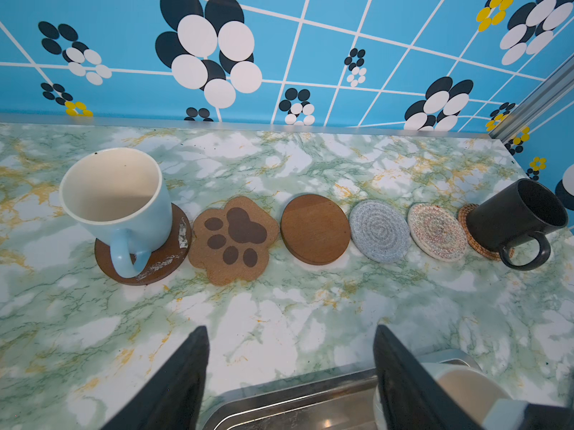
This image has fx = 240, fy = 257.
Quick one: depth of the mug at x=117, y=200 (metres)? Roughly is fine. 0.28 m
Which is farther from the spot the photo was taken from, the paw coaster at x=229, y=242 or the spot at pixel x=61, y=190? the paw coaster at x=229, y=242
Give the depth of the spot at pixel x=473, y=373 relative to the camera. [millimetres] 199 mm
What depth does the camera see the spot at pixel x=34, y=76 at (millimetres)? 361 mm
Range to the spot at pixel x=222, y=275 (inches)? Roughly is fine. 13 in
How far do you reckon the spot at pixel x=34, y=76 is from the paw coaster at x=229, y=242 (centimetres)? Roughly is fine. 39 cm
